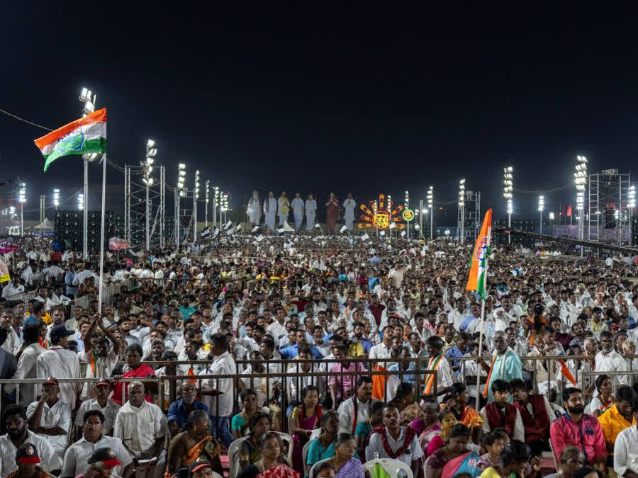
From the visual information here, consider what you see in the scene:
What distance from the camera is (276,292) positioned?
1587cm

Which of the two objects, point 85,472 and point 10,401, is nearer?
point 85,472

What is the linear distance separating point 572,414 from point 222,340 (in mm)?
3732

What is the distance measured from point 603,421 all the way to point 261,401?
11.7ft

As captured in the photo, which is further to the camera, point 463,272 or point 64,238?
point 64,238

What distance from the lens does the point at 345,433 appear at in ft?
18.2

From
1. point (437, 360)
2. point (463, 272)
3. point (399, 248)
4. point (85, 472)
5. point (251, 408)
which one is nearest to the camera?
point (85, 472)

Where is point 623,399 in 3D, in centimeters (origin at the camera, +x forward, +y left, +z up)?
(620, -280, -148)

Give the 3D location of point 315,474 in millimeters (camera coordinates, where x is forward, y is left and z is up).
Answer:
(5341, 23, -1817)

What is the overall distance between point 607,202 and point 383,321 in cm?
3099

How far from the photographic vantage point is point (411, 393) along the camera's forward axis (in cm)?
662

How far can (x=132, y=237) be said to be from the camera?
43583 millimetres

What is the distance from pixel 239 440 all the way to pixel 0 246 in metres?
43.7

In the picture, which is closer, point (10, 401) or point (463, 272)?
point (10, 401)

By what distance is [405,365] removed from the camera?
331 inches

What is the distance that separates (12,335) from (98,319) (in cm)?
143

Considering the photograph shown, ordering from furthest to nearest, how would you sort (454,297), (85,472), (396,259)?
(396,259) → (454,297) → (85,472)

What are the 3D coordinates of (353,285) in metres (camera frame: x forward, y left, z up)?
(18.13, -0.91, -1.23)

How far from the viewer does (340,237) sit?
62.5 m

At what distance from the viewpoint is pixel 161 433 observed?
20.4 feet

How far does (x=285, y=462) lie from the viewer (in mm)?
5704

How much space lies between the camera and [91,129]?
1200 centimetres

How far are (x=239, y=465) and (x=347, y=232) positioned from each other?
226 feet
